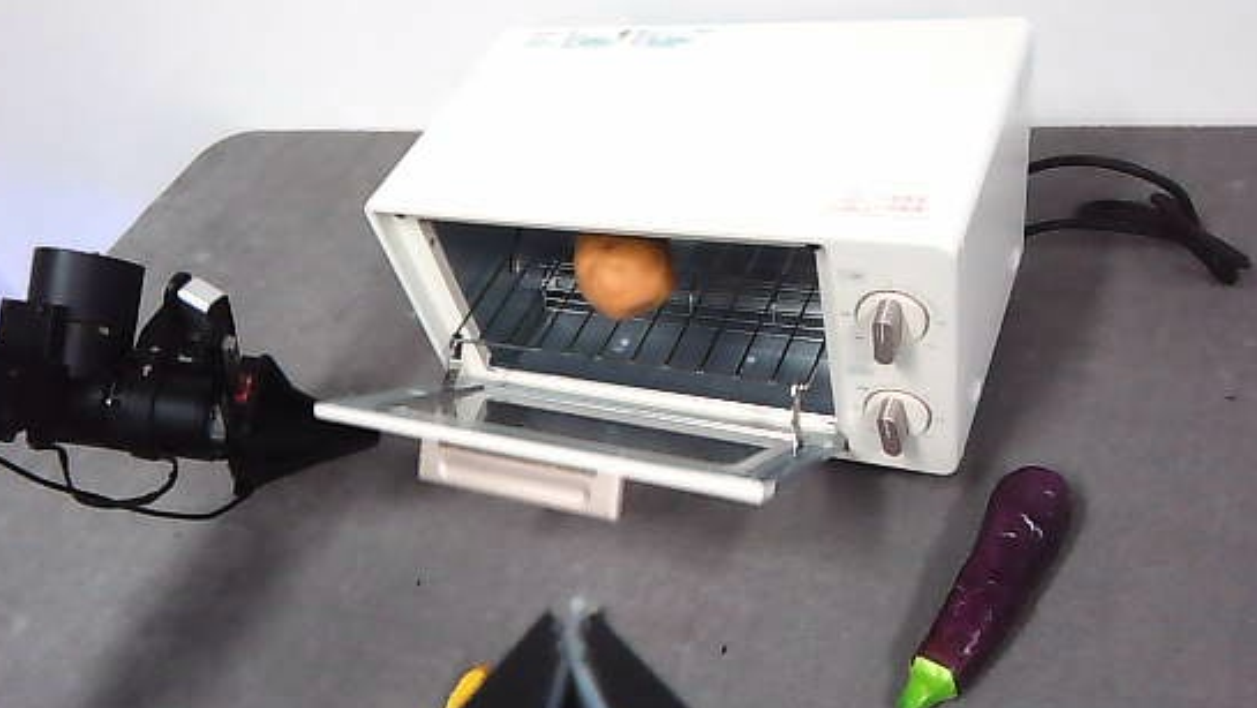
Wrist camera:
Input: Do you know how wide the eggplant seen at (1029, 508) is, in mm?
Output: About 37 mm
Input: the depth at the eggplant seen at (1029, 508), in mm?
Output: About 575 mm
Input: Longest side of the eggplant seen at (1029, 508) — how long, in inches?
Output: About 5.9 in
